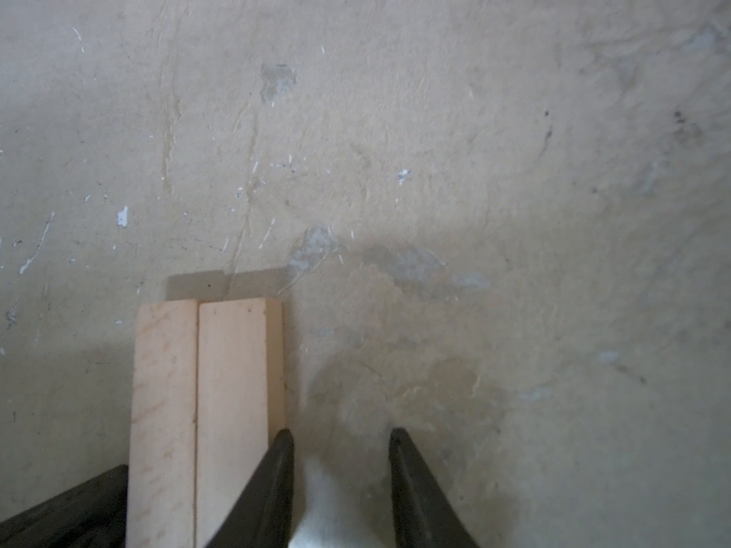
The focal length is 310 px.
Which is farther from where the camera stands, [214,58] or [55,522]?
[214,58]

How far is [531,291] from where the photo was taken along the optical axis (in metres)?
0.103

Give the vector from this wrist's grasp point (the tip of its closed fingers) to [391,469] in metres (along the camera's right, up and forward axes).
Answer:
(0.017, -0.007, 0.003)

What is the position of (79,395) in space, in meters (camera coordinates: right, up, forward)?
(-0.117, -0.046, 0.116)

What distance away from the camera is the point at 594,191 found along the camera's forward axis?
0.105 meters

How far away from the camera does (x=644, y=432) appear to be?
94mm

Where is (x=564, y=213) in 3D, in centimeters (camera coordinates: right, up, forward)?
(6.3, 1.8, 10.5)

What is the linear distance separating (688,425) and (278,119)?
0.161 meters

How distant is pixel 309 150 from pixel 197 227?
0.178 ft

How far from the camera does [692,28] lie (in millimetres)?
109

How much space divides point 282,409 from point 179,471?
1.38 inches

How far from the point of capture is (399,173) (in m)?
0.114

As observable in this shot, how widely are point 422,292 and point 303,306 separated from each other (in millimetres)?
42

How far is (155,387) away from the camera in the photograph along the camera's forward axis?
0.320ft

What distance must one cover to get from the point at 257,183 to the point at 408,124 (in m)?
0.061

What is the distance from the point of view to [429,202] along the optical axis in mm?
111

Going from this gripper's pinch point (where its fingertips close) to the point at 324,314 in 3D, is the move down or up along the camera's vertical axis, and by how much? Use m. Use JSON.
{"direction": "up", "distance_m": 0.036}

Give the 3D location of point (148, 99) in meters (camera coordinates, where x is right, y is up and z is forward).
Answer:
(-0.100, 0.075, 0.133)

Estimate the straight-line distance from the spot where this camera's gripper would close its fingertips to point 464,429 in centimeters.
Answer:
4.0

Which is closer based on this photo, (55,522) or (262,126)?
(55,522)

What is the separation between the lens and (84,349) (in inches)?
4.68

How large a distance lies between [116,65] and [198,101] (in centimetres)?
5.3

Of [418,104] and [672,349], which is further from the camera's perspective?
[418,104]

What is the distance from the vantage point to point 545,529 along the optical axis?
0.307 feet

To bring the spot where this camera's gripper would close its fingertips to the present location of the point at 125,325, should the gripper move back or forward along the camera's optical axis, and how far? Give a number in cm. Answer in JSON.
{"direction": "forward", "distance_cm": 2.4}
